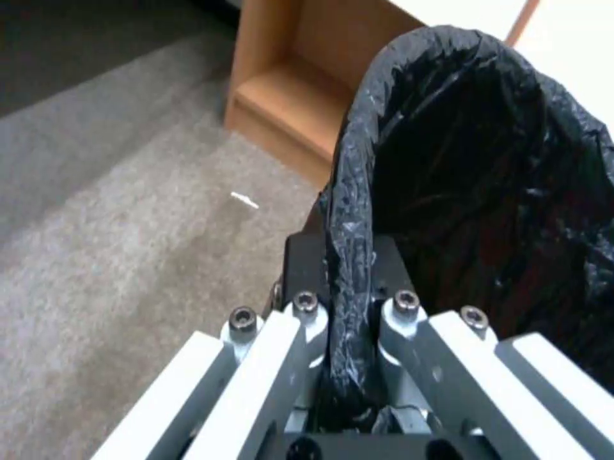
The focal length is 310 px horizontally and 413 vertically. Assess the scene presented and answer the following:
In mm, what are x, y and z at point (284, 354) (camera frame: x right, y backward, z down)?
(-5, -77, 23)

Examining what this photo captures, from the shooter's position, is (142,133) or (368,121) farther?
(142,133)

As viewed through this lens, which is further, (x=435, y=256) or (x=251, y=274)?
(x=251, y=274)

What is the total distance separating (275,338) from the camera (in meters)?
0.080

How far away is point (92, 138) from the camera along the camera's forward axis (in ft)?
1.594

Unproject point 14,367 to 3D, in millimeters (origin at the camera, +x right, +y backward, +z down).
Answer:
(-278, -296, 99)

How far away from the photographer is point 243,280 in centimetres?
44.6

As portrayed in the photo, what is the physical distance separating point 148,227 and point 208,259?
89 millimetres

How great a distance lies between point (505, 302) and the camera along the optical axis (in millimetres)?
218

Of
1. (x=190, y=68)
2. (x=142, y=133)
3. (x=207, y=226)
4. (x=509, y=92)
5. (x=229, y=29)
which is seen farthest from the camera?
(x=229, y=29)

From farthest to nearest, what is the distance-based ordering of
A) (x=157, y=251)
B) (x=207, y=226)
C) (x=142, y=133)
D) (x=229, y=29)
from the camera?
(x=229, y=29), (x=142, y=133), (x=207, y=226), (x=157, y=251)

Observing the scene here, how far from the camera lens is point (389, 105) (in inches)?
5.77

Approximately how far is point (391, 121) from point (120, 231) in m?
0.390

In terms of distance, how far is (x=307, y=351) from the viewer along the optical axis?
90mm

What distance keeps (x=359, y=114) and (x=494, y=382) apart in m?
0.085

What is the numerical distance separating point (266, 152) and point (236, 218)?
0.542ft

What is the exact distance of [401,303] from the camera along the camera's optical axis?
0.090m

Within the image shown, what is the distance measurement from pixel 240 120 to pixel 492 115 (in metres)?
0.510

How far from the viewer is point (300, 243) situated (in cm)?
12.1

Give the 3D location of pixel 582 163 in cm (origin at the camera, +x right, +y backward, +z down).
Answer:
(16.6, -18.4, -2.9)

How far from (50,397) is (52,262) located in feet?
0.413

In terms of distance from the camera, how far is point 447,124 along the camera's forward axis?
7.25 inches

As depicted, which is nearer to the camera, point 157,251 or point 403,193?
point 403,193
